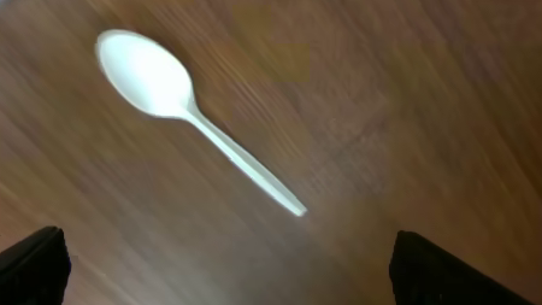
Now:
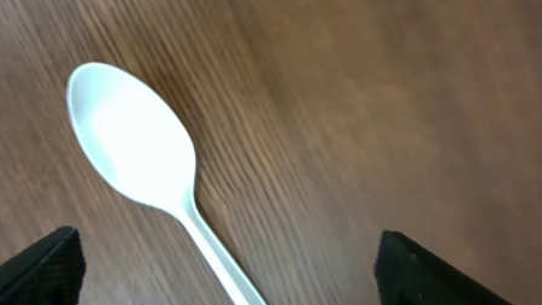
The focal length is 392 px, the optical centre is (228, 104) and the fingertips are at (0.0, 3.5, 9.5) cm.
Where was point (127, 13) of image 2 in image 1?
out of view
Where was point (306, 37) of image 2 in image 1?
out of view
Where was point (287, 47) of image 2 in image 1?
out of view
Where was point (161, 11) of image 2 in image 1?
out of view
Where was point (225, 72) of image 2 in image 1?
[194, 19]
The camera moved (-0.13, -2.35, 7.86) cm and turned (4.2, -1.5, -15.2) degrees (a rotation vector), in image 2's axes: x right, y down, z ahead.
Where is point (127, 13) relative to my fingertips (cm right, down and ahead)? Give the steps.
Match in image 1: out of view, so can't triangulate
Depth ≈ 14.9 cm
Right of the camera = (x - centre x) × depth / focal length = (127 - 228) × 14.9 / 392 = -3.8 cm
Down from the camera = (y - centre y) × depth / focal length = (13 - 104) × 14.9 / 392 = -3.5 cm
Offset = (right, down, depth) - fingertips = (-3.8, -3.5, 14.9) - (0.0, 3.5, 9.5) = (-3.8, -7.0, 5.4) cm
Between the fingers? no
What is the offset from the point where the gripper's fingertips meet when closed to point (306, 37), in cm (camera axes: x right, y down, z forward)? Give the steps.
Match in image 1: out of view, so can't triangulate
Depth ≈ 15.2 cm
Right of the camera = (x - centre x) × depth / focal length = (306 - 228) × 15.2 / 392 = 3.0 cm
Down from the camera = (y - centre y) × depth / focal length = (37 - 104) × 15.2 / 392 = -2.6 cm
Offset = (right, down, depth) - fingertips = (3.0, -2.6, 15.2) - (0.0, 3.5, 9.5) = (3.0, -6.1, 5.7) cm
Between the fingers? no
